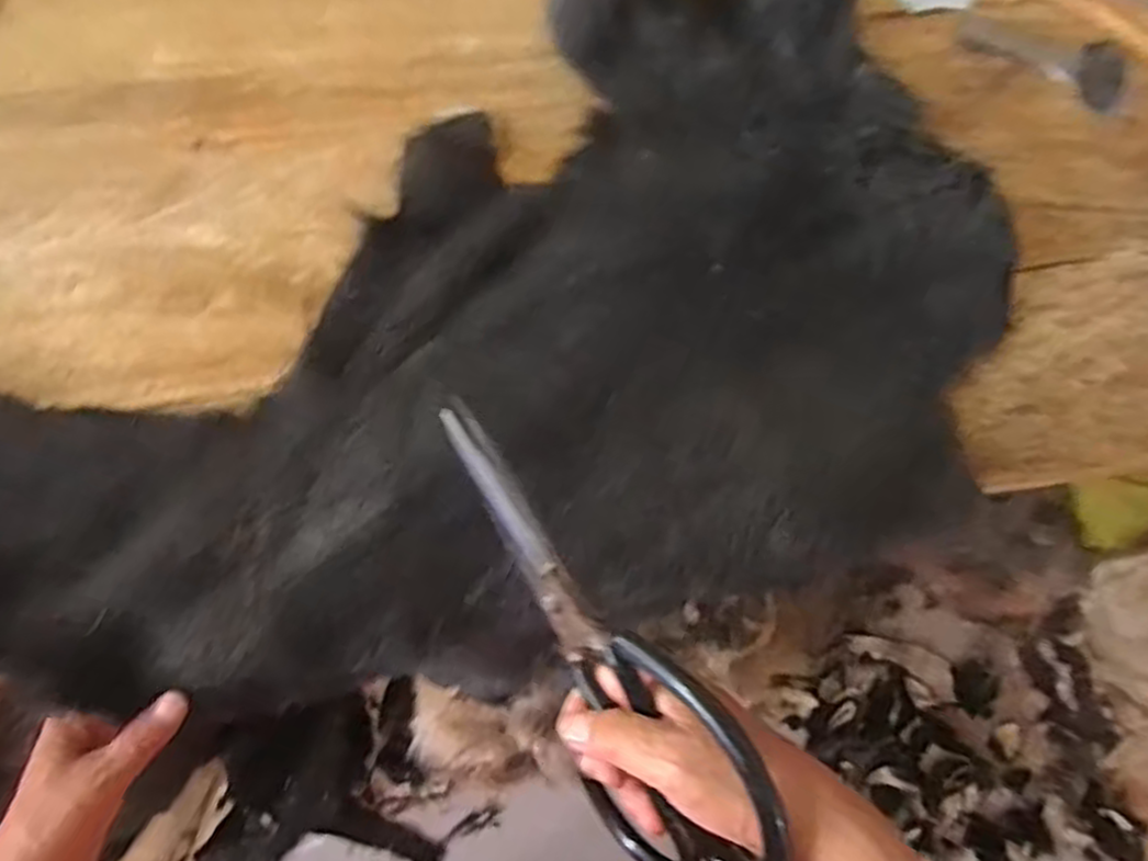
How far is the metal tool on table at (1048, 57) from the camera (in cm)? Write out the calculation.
Edge pixels: (960, 16), (1123, 98)
Actual size ≈ 14.4 cm
Size in the image = √((1123 − 960)² + (98 − 16)²) = 182 px
Focal length ≈ 810 px
Depth = focal length × actual size / size in the image = 810 × 14.4 / 182 = 64.1 cm
